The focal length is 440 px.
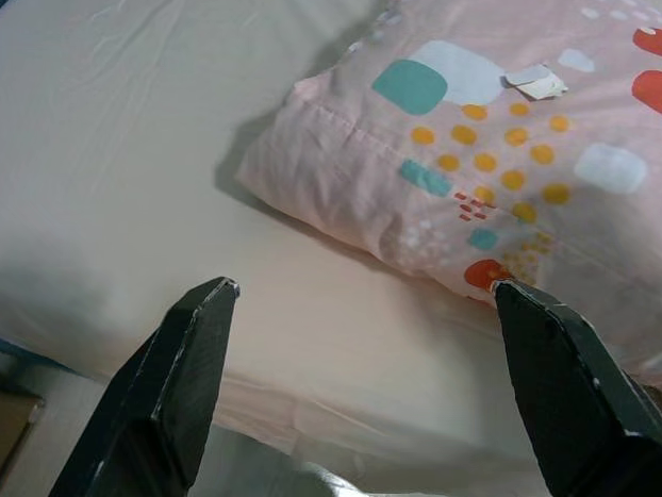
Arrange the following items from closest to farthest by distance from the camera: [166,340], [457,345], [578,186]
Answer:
[166,340] → [578,186] → [457,345]

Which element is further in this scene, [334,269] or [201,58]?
[201,58]

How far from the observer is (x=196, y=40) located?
0.495 m

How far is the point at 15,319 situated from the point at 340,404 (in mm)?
255

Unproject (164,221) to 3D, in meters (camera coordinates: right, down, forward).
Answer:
(-0.143, -0.023, 0.371)

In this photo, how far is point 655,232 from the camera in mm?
262

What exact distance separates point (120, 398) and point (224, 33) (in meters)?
0.529

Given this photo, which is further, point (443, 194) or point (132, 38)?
point (132, 38)

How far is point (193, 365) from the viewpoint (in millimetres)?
80

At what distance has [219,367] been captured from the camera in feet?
0.325

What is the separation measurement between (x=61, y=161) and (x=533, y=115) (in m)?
0.393

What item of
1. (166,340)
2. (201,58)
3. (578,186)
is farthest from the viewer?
(201,58)

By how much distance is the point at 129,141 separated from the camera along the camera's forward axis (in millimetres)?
410

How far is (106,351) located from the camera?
32.5cm

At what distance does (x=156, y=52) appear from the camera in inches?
18.77

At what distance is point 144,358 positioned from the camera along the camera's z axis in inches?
2.97

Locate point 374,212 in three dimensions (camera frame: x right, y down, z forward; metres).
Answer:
(0.030, -0.026, 0.304)

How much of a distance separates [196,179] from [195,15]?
251mm

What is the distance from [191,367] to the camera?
7.9 centimetres

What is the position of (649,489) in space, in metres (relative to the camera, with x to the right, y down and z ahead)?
(0.047, 0.036, 0.063)

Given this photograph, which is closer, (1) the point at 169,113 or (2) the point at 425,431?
(2) the point at 425,431

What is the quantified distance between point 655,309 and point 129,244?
1.253ft

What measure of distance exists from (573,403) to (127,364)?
0.078 meters
